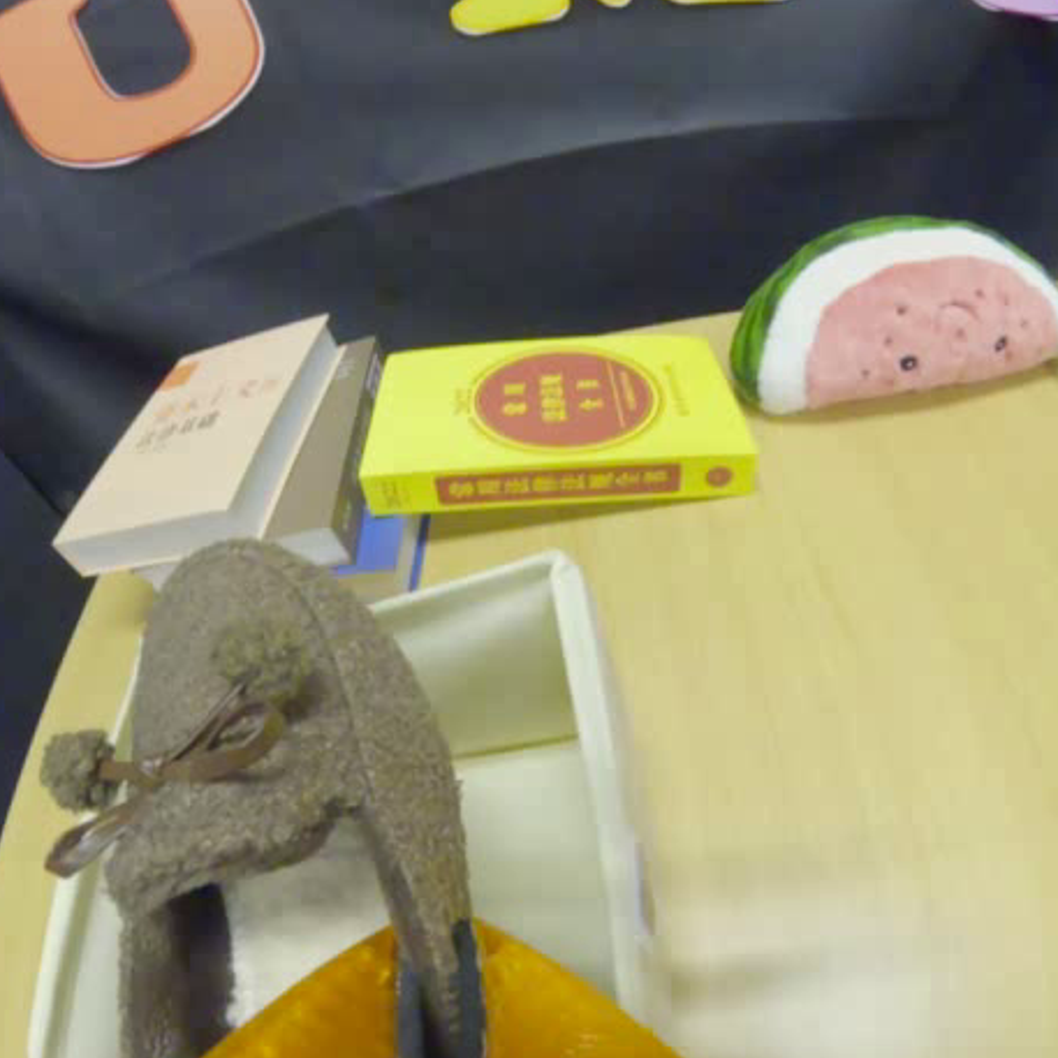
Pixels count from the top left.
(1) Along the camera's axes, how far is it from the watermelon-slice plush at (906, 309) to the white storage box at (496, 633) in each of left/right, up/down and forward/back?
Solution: Left by 307 millimetres; down by 256 millimetres; back by 154 millimetres
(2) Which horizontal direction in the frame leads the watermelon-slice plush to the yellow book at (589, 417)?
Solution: Left
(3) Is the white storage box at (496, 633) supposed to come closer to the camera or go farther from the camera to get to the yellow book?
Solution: Farther
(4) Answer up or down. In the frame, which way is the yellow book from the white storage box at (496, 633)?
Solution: Up
